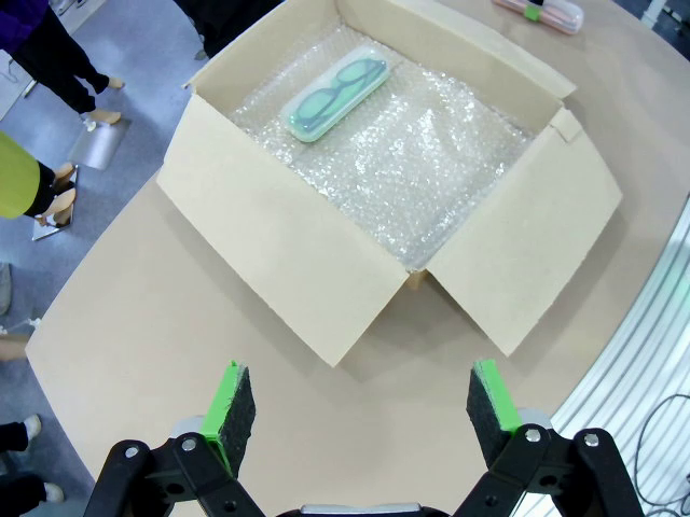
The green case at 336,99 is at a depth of 463 millimeters.
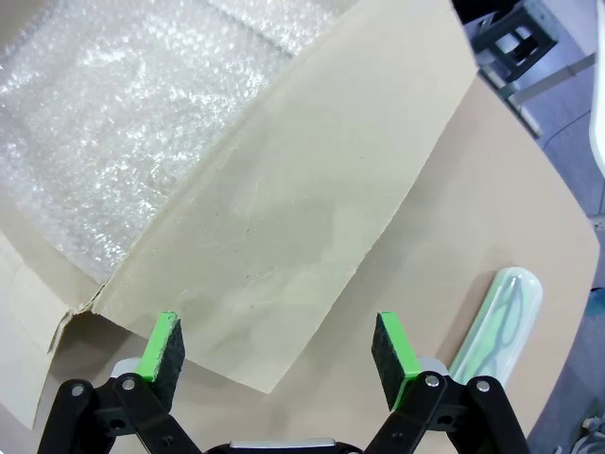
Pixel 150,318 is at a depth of 145 millimeters.
